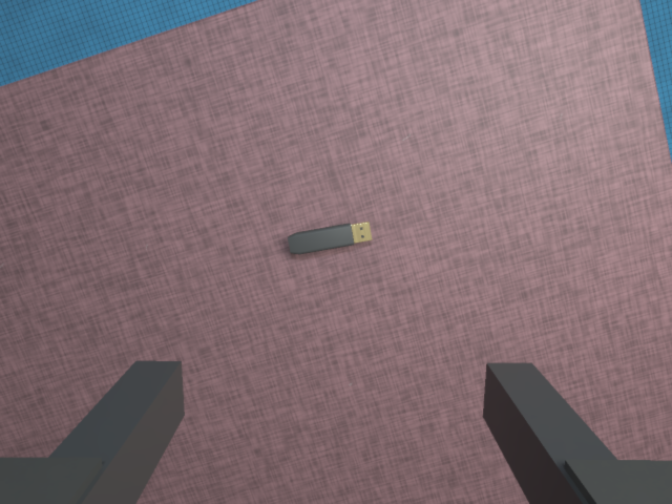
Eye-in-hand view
Question: Let me know the depth of the USB stick located at <329, 237>.
Answer: ~33.5 cm.

Question: Let me know the depth of the surface at <167, 292>.
Answer: ~35.0 cm.

Question: Let me know the depth of the surface at <18, 97>.
Answer: ~32.8 cm.

Question: Let me know the depth of the surface at <272, 82>.
Answer: ~32.7 cm.

